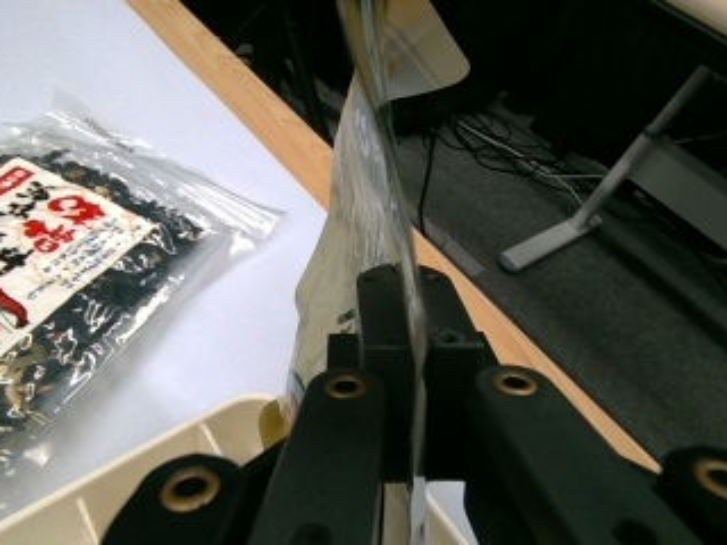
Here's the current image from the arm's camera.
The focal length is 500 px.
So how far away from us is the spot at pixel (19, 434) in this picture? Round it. 21 centimeters
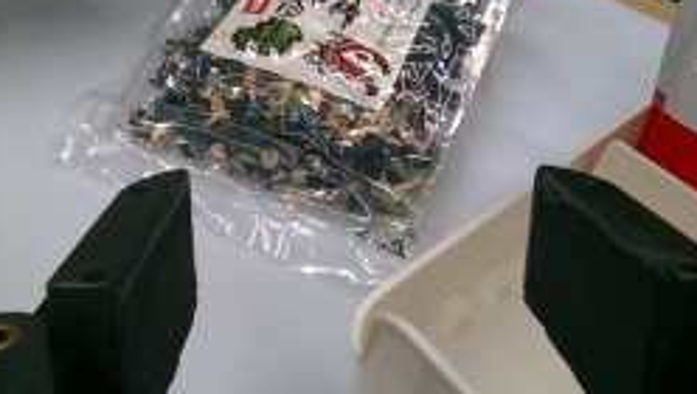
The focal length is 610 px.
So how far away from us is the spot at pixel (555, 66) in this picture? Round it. 38 centimeters
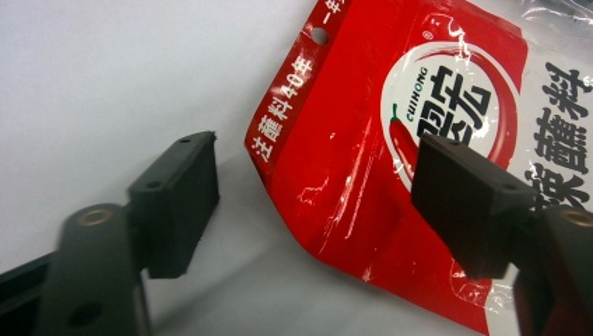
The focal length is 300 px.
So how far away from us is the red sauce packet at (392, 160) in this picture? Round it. 11 centimeters
